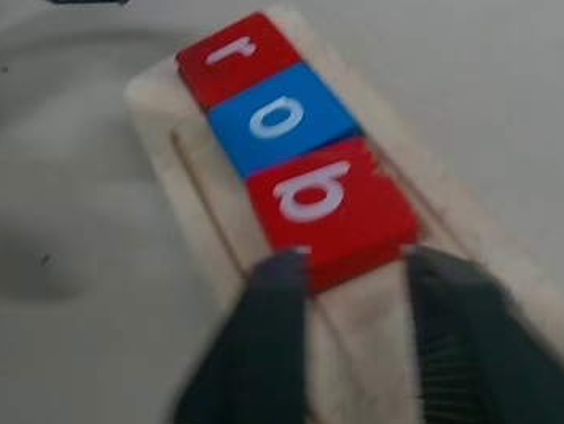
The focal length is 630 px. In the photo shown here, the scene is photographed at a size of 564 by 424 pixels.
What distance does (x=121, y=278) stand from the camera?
0.15 meters

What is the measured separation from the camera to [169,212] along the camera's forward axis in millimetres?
159

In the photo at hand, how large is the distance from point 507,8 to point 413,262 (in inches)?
3.97

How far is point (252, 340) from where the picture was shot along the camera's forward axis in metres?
0.07

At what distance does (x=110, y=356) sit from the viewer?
0.452 feet

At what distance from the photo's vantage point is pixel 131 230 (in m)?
0.16

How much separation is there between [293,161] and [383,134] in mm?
24

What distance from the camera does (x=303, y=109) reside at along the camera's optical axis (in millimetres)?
155

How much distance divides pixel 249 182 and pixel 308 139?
17 mm

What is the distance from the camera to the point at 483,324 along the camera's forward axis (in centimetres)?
7.5

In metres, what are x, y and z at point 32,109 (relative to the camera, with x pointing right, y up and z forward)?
(-0.081, 0.033, 0.204)

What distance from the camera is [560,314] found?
4.44 inches

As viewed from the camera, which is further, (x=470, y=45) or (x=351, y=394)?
(x=470, y=45)

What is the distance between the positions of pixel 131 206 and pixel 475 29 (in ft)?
0.34

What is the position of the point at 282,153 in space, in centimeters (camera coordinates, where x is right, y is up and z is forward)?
(0.0, 1.4, 14.7)

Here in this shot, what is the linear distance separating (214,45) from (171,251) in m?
0.07

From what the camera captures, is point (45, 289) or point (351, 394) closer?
point (351, 394)

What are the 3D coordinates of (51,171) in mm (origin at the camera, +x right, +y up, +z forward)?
(-67, 12, 183)

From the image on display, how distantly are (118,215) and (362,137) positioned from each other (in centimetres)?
6.6

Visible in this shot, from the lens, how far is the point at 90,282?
15.3 centimetres
